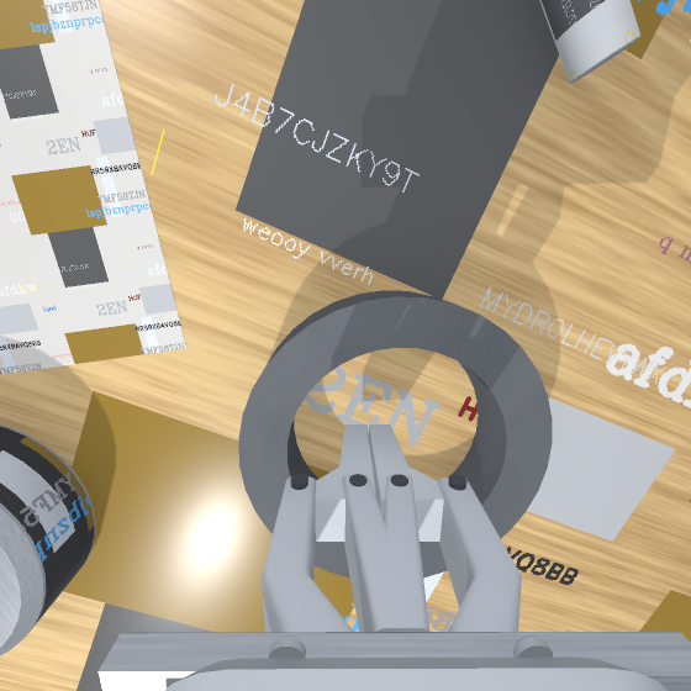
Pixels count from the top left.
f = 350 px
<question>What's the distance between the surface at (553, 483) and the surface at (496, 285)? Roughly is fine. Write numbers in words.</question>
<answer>nine centimetres</answer>
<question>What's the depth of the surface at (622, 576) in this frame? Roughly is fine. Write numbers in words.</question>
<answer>seventeen centimetres</answer>
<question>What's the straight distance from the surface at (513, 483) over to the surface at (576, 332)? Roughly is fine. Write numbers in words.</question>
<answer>six centimetres</answer>
